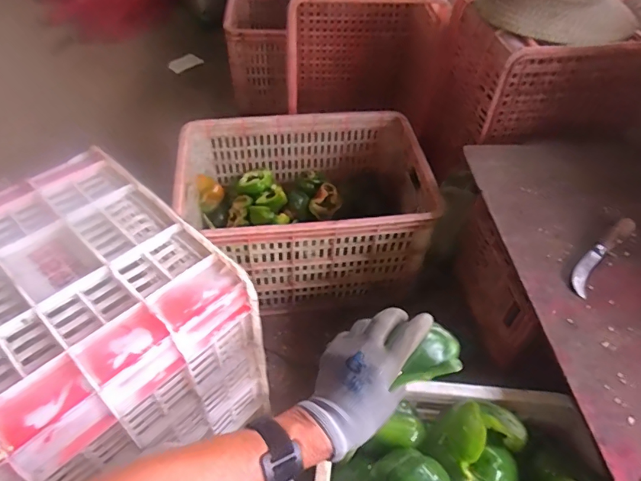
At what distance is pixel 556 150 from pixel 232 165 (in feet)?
2.582

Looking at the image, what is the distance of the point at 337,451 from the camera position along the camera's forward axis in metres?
0.400

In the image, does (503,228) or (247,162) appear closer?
(503,228)

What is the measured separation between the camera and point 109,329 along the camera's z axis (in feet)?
1.407

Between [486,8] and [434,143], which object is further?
[434,143]

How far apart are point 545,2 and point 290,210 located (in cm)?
72.3

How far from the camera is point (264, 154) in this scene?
1.235 m

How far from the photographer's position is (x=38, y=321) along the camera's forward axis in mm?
434

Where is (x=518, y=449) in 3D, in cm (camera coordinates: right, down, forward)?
(25.2, 26.6, 58.3)

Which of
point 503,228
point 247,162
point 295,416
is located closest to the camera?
point 295,416

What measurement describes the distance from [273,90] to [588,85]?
122.3 centimetres

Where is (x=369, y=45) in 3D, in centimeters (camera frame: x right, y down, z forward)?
(17.2, -68.2, 160.9)

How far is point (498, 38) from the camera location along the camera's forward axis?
1.000 meters

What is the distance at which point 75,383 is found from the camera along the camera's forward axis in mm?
394

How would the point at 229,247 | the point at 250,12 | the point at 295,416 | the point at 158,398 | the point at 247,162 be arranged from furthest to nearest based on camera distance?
the point at 250,12 → the point at 247,162 → the point at 229,247 → the point at 158,398 → the point at 295,416

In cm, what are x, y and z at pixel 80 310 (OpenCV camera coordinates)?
(-23.4, 6.8, 44.8)

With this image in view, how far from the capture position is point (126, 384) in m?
0.418

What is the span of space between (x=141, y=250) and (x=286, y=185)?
825 millimetres

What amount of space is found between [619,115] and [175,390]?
1.095 metres

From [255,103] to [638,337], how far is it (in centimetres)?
163.3

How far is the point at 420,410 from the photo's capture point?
26.78 inches

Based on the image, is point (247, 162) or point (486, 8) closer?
point (486, 8)

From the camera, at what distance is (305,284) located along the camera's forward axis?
1005mm
